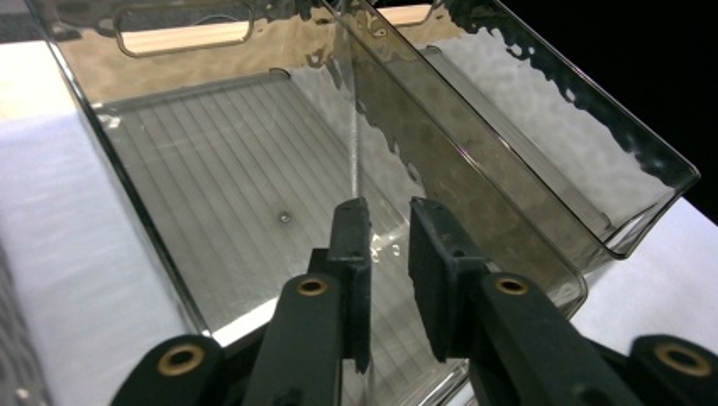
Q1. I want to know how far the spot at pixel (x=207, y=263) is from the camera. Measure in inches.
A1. That's 7.8 in.

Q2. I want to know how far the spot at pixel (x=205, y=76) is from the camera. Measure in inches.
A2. That's 10.6 in.

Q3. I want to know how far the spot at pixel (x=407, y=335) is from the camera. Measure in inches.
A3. That's 8.3 in.

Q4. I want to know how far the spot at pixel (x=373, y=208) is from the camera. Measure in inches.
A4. That's 10.0 in.

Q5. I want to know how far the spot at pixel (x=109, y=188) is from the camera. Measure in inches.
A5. That's 8.1 in.

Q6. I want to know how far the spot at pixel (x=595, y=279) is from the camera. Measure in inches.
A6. That's 11.2 in.

